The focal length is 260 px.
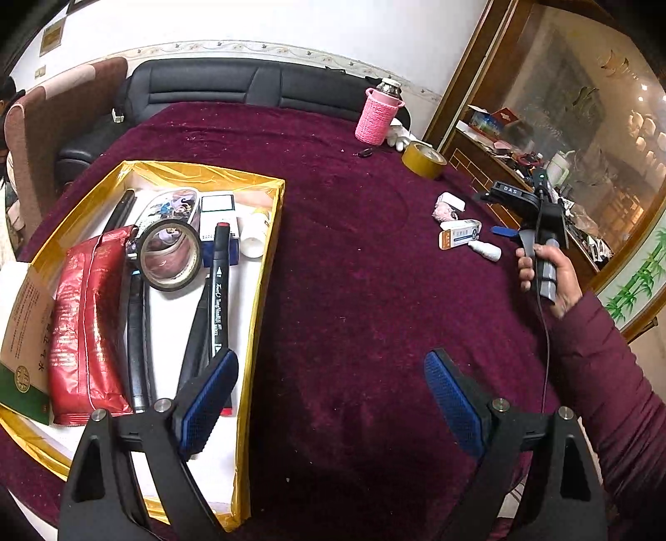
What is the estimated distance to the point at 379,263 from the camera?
0.971 feet

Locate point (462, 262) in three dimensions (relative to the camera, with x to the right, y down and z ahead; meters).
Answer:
(0.202, -0.028, 0.360)

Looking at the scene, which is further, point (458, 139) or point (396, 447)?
point (458, 139)

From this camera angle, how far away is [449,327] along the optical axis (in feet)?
0.871

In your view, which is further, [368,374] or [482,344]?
[482,344]

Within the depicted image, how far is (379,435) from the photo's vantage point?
169 millimetres

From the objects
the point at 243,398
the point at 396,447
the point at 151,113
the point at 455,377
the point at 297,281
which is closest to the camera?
the point at 455,377

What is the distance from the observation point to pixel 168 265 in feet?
0.580

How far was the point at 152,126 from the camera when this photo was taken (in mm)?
372

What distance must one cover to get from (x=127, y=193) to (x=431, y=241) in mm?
425

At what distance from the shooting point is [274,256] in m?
0.254

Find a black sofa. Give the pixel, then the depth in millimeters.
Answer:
[217, 85], 1000 millimeters

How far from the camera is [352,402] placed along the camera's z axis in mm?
183

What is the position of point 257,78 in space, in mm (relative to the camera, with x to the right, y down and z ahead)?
(-413, -1124, 1052)

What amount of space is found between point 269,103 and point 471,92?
122.8 centimetres

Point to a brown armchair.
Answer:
[50, 121]

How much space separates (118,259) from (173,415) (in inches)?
6.28

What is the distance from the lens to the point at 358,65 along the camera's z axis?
1.256 metres

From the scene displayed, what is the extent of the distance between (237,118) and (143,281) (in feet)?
1.621
